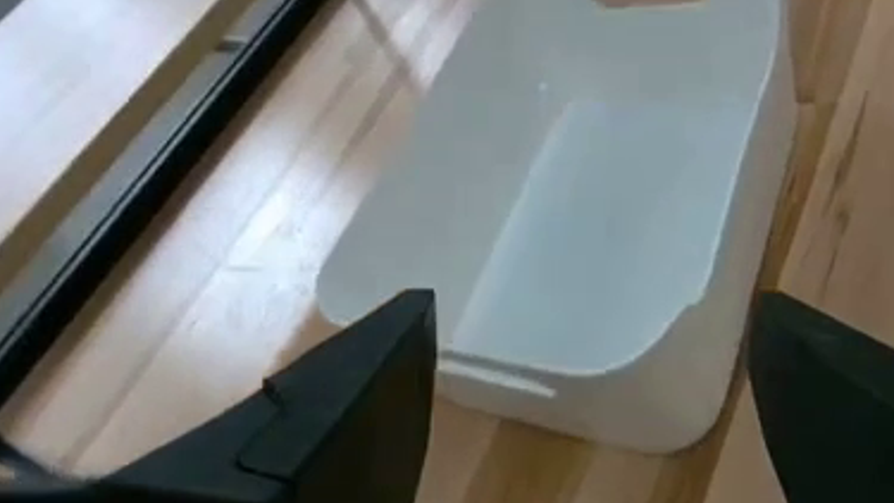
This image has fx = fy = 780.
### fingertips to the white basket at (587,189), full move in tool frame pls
1.4 cm right, 6.9 cm down, 25.5 cm forward

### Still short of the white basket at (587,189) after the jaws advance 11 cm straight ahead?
yes

